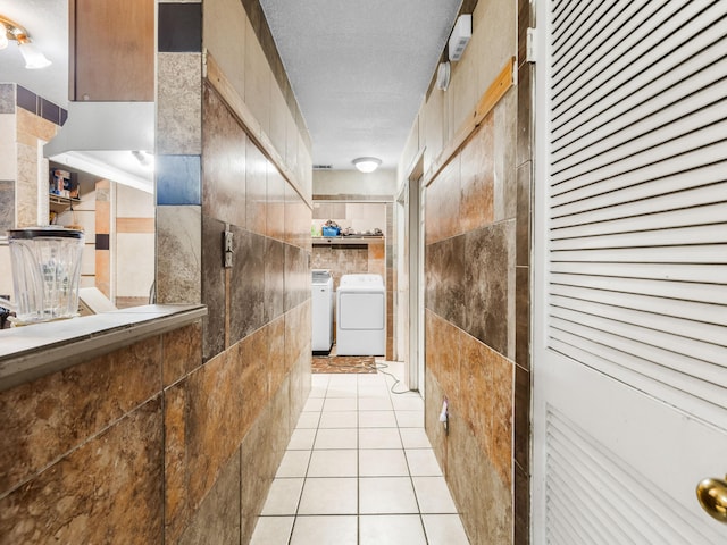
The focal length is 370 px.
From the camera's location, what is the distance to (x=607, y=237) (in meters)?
0.75

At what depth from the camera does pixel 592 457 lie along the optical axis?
0.79 meters

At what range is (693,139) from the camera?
21.6 inches

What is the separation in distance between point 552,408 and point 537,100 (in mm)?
840

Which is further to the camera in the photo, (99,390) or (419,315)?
(419,315)

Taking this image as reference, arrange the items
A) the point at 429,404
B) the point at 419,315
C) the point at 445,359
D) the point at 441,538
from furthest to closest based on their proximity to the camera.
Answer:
the point at 419,315 → the point at 429,404 → the point at 445,359 → the point at 441,538

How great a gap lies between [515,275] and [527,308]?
121 millimetres

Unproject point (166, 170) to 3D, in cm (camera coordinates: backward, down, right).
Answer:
(-107, -30, -58)

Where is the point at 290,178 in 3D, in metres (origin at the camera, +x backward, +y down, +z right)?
(-2.36, -0.61, -0.47)

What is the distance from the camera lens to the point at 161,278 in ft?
3.54

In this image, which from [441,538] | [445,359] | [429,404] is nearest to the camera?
[441,538]

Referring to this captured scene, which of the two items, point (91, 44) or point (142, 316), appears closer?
point (142, 316)

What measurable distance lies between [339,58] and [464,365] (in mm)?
1848

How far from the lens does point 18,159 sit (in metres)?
2.33

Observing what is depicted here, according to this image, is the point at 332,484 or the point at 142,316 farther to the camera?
the point at 332,484

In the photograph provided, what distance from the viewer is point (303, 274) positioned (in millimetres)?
2938

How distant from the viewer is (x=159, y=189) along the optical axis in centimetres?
107

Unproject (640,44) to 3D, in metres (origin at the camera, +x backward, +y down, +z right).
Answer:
(-0.66, -0.41, 0.50)

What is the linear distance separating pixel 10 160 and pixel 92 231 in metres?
1.21

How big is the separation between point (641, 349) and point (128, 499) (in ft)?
3.46

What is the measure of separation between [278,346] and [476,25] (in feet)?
5.91

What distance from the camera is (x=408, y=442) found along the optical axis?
2.47 meters

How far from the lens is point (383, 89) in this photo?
8.26 feet
